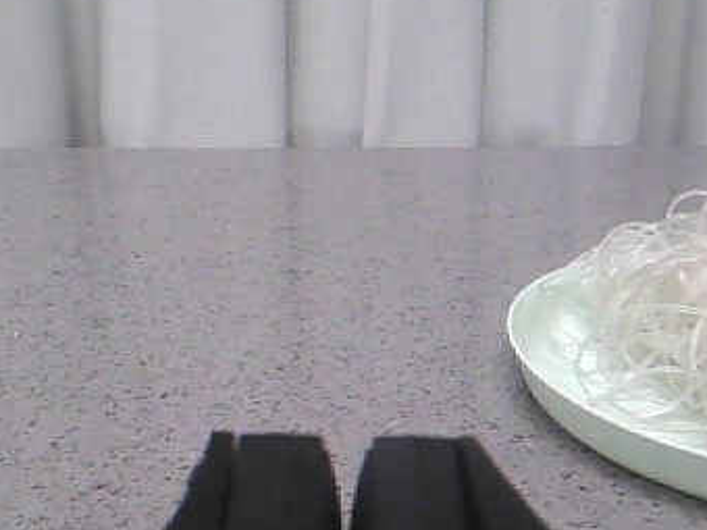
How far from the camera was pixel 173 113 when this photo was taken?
70.1 cm

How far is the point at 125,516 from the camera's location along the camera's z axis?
28.4 centimetres

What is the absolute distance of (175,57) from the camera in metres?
0.687

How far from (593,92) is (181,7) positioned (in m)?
0.285

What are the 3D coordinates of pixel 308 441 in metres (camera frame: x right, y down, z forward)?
(-0.005, 0.020, 0.113)

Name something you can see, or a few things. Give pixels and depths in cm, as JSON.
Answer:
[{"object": "plate", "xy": [660, 445], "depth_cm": 28.3}]

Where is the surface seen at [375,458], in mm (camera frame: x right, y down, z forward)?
(2, 21, 112)

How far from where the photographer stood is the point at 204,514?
0.319ft

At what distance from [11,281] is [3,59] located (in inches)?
11.15

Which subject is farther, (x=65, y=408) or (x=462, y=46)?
(x=462, y=46)

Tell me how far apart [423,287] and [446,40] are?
0.285m

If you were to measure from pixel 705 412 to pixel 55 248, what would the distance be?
0.328 m

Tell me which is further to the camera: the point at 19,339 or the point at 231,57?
the point at 231,57

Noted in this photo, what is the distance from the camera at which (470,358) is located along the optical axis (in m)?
0.382

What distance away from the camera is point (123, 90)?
2.312ft

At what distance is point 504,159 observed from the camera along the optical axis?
26.62 inches

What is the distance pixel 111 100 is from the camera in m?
0.713

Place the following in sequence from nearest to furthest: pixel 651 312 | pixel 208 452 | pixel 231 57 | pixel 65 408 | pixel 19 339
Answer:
1. pixel 208 452
2. pixel 651 312
3. pixel 65 408
4. pixel 19 339
5. pixel 231 57
